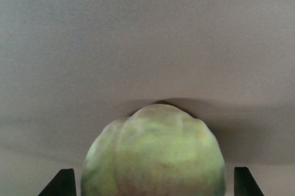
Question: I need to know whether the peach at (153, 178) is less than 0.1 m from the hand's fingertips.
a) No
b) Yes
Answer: b

